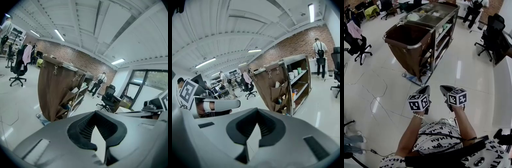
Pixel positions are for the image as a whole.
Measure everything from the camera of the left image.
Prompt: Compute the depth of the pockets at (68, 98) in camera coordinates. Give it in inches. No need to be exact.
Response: 17 inches.

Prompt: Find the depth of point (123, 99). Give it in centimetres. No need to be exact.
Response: 172 centimetres.

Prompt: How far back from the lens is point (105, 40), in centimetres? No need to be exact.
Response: 142 centimetres.

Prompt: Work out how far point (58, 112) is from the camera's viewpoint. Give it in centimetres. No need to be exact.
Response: 44 centimetres.

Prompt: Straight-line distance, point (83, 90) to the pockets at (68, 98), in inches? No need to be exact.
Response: 38 inches.

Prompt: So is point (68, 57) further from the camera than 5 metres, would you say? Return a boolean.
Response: False

